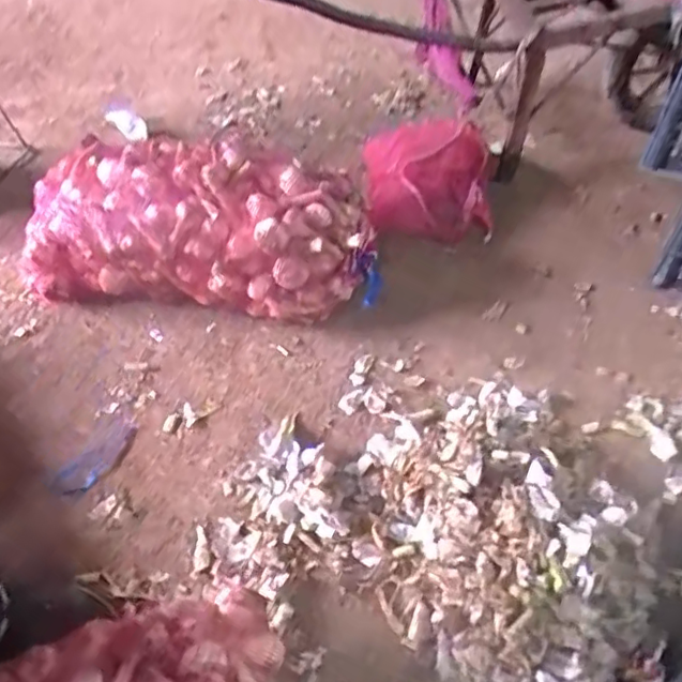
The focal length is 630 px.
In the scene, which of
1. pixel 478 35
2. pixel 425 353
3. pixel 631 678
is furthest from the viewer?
pixel 425 353

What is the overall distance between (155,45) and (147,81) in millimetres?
133

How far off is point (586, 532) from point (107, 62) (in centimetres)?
149.1

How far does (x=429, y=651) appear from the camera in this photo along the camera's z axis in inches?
32.62

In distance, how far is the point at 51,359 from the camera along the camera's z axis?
1.094 metres

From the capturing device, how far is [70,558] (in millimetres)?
882

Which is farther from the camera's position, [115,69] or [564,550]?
[115,69]

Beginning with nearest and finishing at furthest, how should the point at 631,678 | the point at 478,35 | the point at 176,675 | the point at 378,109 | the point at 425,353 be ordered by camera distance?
1. the point at 176,675
2. the point at 631,678
3. the point at 478,35
4. the point at 425,353
5. the point at 378,109

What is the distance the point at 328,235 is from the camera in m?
1.046

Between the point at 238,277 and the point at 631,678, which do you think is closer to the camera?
the point at 631,678

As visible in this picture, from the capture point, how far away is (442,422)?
102.0 centimetres

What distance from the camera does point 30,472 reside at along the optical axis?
97.0 centimetres

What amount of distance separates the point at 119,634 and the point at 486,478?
20.79 inches

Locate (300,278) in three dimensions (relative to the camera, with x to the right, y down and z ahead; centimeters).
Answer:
(-7.0, -10.7, 107.6)

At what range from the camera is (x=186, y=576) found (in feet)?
2.878

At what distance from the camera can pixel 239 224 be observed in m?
1.007

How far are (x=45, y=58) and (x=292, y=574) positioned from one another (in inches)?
55.43

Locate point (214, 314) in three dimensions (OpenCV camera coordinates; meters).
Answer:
(-0.237, -0.050, 1.172)

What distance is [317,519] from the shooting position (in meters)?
0.909

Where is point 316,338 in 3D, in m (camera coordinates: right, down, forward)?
(-0.045, -0.004, 1.140)

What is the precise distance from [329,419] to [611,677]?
0.542 meters

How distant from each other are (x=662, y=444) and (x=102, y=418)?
93.1 centimetres
